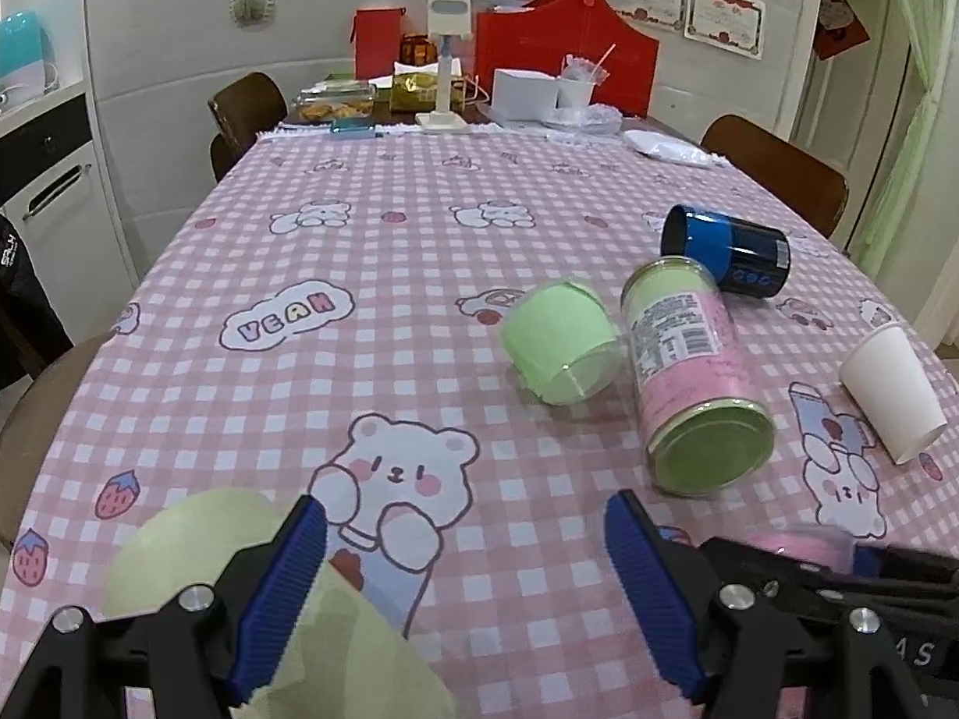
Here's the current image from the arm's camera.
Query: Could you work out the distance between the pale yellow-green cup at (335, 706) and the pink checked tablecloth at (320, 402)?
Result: about 0.182 meters
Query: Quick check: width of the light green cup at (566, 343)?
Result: about 0.057 meters
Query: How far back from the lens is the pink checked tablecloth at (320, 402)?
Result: about 0.258 meters
